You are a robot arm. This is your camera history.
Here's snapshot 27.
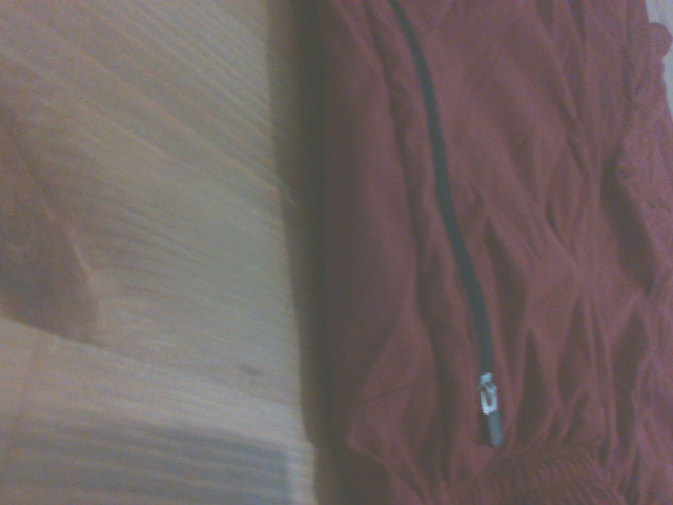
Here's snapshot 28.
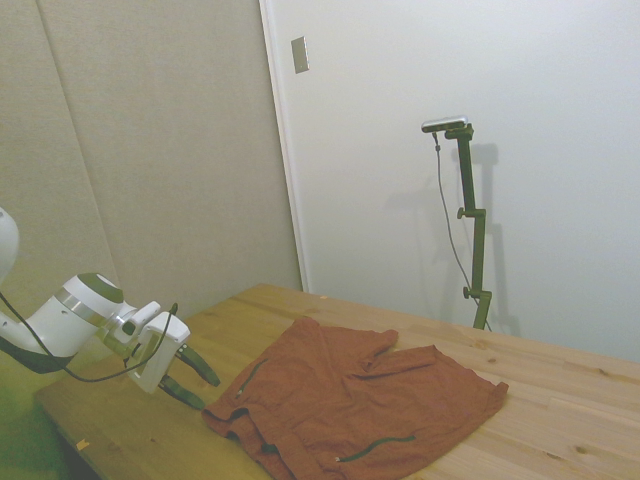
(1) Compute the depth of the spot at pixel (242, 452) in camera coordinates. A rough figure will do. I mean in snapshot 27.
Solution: It's roughly 151 mm from the lens.
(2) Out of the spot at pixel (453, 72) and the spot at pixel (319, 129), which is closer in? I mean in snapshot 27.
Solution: The spot at pixel (319, 129) is the nearer one.
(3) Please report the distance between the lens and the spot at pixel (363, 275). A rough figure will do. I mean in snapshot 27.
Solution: The depth is 174 mm.
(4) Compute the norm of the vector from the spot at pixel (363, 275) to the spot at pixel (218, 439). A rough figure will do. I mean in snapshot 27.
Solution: Roughly 58 mm in a straight line.
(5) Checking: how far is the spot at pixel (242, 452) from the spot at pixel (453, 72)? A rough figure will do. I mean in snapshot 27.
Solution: roughly 168 mm
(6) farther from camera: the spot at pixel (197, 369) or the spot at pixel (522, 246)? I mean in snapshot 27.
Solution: I think the spot at pixel (522, 246).
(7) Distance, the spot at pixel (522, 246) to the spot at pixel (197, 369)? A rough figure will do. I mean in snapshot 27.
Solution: Best guess: 131 mm.
